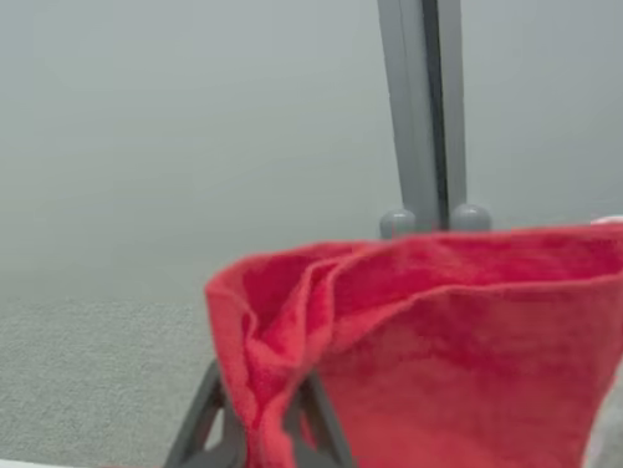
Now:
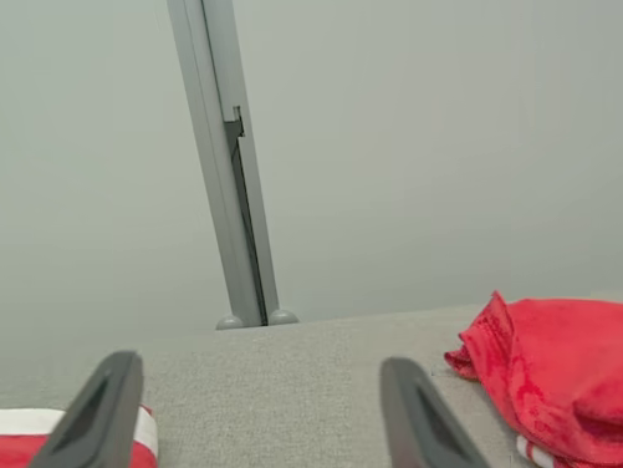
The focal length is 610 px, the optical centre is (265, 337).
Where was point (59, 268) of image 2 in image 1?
[189, 137]
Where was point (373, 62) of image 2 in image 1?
out of view
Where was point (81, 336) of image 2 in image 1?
[216, 220]
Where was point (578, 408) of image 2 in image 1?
out of view
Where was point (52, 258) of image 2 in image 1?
[182, 124]
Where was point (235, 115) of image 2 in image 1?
out of view
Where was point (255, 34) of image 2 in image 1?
out of view
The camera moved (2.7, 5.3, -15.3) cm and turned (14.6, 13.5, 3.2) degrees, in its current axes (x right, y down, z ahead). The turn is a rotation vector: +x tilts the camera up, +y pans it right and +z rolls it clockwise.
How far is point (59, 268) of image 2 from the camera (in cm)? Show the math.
In image 1: (189, 137)
Lens distortion: small
With the camera's turn undone = (189, 137) rotated by (-14.6, -13.5, -3.2) degrees = (36, 302)
Shift in y = 302 − 268 = 34 px
Pixels from centre = 302 − 337 = -35 px
Depth = (focal length × move down − pixels from centre × move ahead) / shift = (610 × 5.3 − (-35) × (-15.3)) / 34 = (3233 − 535.5) / 34 = 2697.5 / 34 = 79.3 cm
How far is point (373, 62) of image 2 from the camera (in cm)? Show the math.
In image 1: out of view, so can't triangulate
Depth by eye ≈ 64.8 cm
